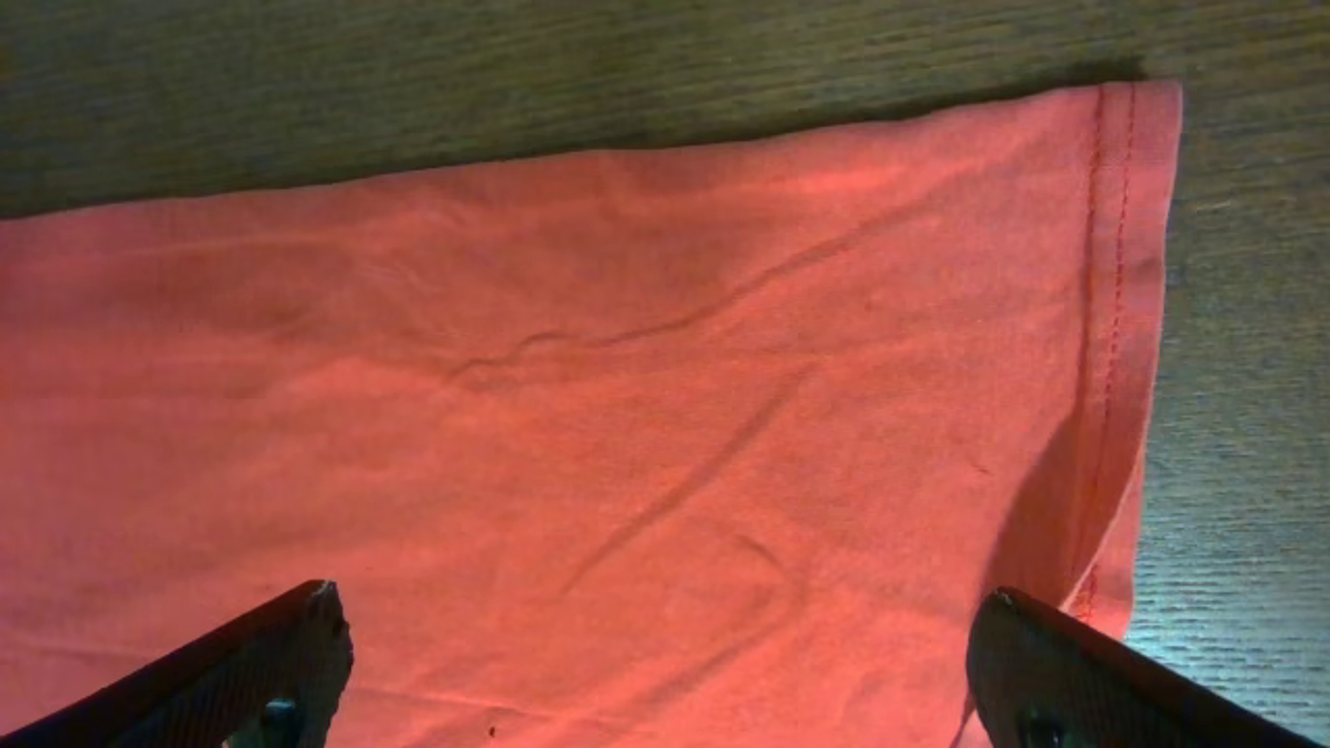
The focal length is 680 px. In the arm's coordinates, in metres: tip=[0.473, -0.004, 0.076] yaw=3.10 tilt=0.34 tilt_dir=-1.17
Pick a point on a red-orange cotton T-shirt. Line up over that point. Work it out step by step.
Red-orange cotton T-shirt: pixel (668, 408)
Spot straight below the gripper: (708, 465)
Error right in the image ≈ -0.011 m
Error up in the image ≈ 0.015 m
Image right, in the arm's axes = (cos(yaw), sin(yaw)) = (cos(3.10), sin(3.10)) = (-0.999, 0.042)
Image up, in the arm's axes = (-sin(yaw), cos(yaw)) = (-0.042, -0.999)
Move = error right × image right + error up × image up = -0.011 × (-0.999, 0.042) + 0.015 × (-0.042, -0.999) = (0.010, -0.015) m
Target = tip + move = (0.473, -0.004) + (0.010, -0.015) = (0.483, -0.019) m
Distance to move = √(0.010² + (-0.015)²) = 0.018 m
Lined up before moving (within 0.02 m)? 0.018 < 0.02, so yes
